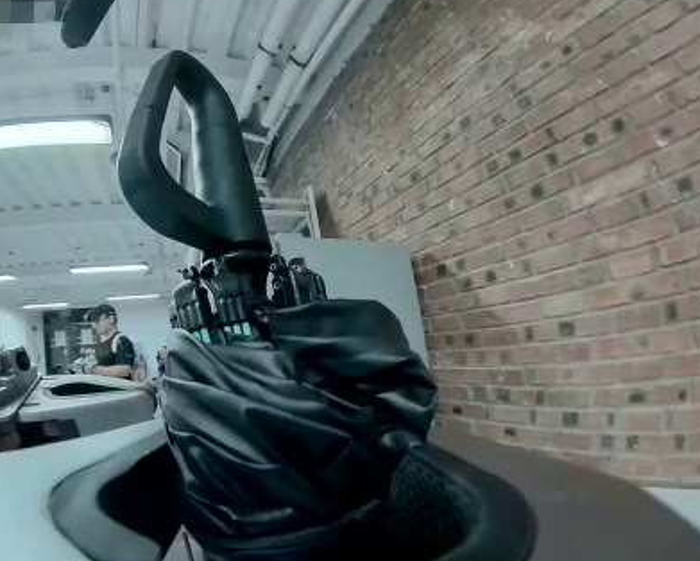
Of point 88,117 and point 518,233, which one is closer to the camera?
point 518,233

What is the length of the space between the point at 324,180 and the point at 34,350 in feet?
17.402

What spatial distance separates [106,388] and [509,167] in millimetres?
985

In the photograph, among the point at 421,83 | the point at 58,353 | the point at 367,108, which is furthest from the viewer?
the point at 58,353

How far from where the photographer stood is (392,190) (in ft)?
3.655

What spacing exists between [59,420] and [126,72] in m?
1.800

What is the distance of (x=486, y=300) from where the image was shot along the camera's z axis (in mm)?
837

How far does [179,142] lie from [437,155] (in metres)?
1.794

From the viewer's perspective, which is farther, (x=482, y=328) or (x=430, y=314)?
(x=430, y=314)

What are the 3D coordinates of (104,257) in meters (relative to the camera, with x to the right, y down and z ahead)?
(-3.259, -0.360, 2.712)

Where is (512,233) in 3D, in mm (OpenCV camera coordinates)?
(472, -133, 763)

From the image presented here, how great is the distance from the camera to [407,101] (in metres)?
1.003

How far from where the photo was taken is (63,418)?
0.106 meters

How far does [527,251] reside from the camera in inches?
28.83

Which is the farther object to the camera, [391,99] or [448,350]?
[391,99]

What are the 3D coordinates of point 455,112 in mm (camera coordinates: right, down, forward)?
(378, -560, 854)

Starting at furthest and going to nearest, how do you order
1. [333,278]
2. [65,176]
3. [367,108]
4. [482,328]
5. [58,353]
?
[58,353] > [65,176] > [367,108] > [482,328] > [333,278]

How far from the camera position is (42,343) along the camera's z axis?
259.0cm

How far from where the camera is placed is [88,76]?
84.8 centimetres

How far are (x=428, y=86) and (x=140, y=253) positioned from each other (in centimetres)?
373.9

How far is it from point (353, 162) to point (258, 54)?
0.708 metres

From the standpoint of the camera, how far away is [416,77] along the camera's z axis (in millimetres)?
950

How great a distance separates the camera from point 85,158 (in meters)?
1.557
